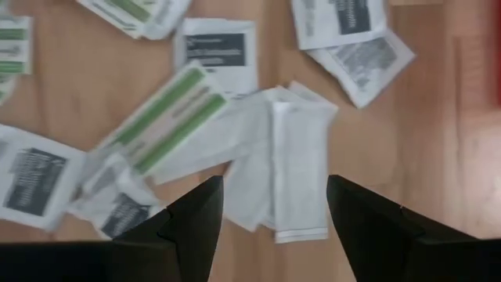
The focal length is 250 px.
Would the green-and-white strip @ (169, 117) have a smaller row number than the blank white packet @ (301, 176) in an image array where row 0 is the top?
yes
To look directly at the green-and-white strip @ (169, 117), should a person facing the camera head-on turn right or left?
right
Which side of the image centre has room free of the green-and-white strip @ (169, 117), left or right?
right
